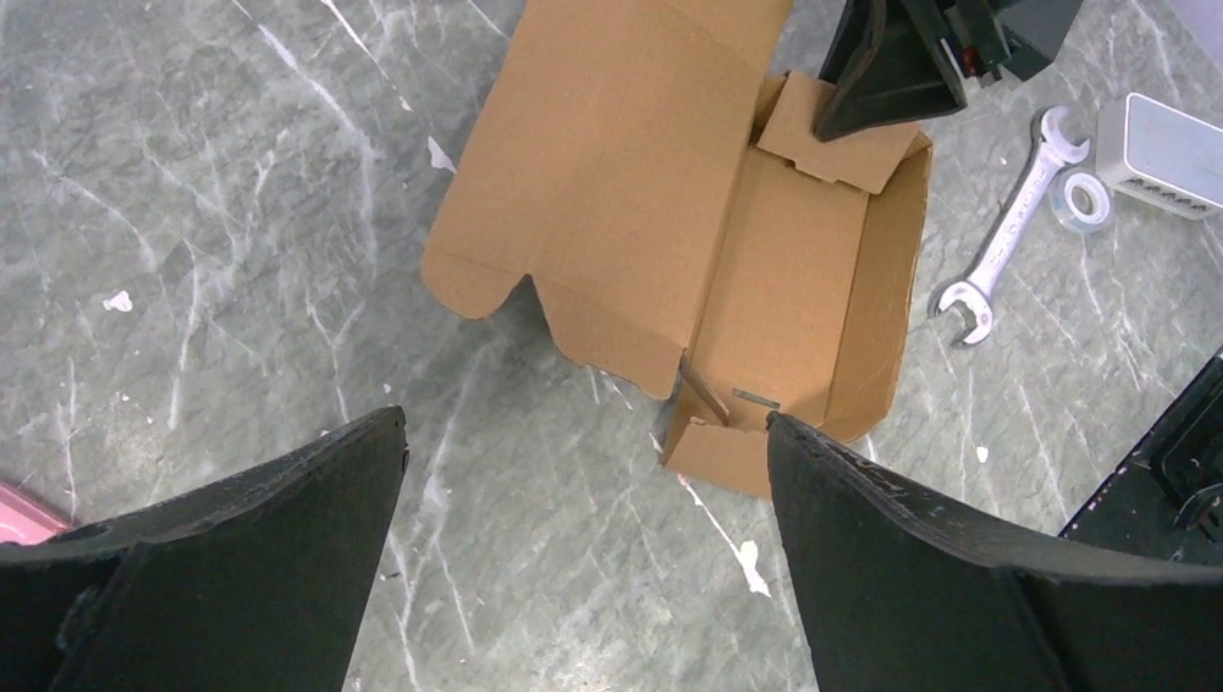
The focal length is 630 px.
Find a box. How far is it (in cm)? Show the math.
Location: (711, 237)
Edge pixels: (475, 128), (907, 309)
Apparent span = sqrt((907 - 475)**2 + (309 - 128)**2) = 468 px
Actual span ~ 25.4 cm
Depth = focal length * actual span / apparent span = 630 * 25.4 / 468 = 34.2 cm
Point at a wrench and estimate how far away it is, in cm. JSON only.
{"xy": [1054, 154], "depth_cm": 45.7}
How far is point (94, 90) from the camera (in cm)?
32.5
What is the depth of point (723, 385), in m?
0.365
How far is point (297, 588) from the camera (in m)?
0.097
